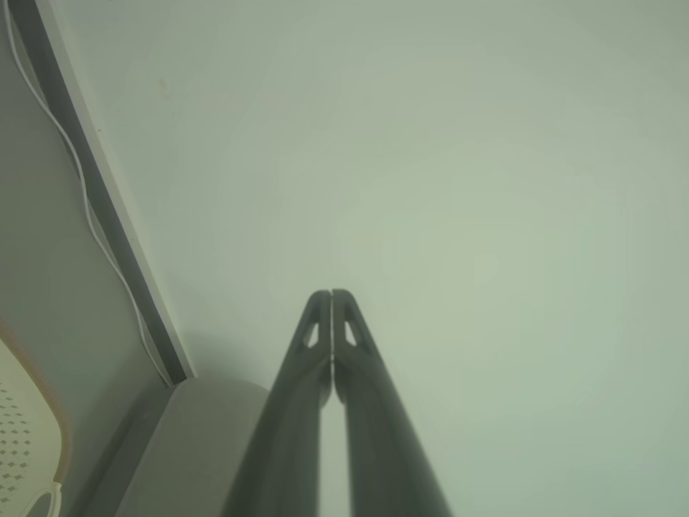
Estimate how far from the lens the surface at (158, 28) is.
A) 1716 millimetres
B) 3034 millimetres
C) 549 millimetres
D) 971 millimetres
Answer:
C) 549 millimetres
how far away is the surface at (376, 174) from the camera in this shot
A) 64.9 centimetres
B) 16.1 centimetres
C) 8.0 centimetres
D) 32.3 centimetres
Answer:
A) 64.9 centimetres
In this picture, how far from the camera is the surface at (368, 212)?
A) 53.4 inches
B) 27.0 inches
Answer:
B) 27.0 inches
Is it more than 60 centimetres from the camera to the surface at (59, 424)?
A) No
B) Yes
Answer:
A) No
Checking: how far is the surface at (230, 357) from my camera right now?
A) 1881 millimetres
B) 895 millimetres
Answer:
B) 895 millimetres
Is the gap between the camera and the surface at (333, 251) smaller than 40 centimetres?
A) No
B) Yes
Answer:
A) No
